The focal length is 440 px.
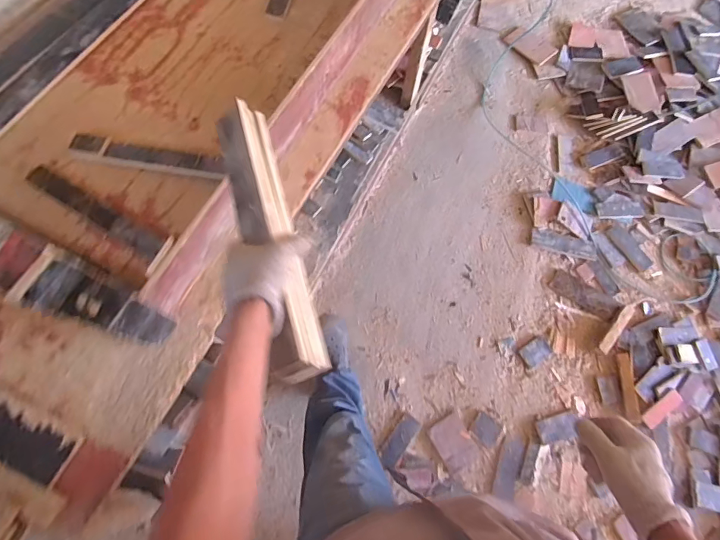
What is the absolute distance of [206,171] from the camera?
95.5 centimetres

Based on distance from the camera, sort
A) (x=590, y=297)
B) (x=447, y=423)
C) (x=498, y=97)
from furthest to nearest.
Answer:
(x=498, y=97), (x=590, y=297), (x=447, y=423)

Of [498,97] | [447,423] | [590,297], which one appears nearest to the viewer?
[447,423]

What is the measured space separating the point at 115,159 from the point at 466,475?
1.303m

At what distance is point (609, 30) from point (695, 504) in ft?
6.761

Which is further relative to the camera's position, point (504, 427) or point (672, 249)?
point (672, 249)

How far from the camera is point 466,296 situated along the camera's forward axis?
5.298ft

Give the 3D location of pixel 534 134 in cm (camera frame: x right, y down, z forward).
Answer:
(76.5, -59.7, 185.4)

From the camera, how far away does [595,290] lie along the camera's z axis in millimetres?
1652

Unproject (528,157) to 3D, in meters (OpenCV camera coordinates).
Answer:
(0.714, -0.479, 1.802)

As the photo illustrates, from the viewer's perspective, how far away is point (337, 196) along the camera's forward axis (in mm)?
1606

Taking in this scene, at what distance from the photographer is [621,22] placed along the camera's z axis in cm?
210.9

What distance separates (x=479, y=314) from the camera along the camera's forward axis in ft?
5.242

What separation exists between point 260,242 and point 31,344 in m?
0.547

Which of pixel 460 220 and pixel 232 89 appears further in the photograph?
pixel 460 220

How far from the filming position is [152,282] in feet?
2.420

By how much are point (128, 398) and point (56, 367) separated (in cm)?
13.8

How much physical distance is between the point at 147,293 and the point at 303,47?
2.340ft

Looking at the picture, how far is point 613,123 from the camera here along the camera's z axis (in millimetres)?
1787

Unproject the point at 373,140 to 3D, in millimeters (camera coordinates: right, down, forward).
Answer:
(57, -497, 1644)

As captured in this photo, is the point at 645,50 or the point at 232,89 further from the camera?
the point at 645,50

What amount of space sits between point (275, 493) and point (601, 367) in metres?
1.158

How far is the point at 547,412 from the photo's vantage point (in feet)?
4.990
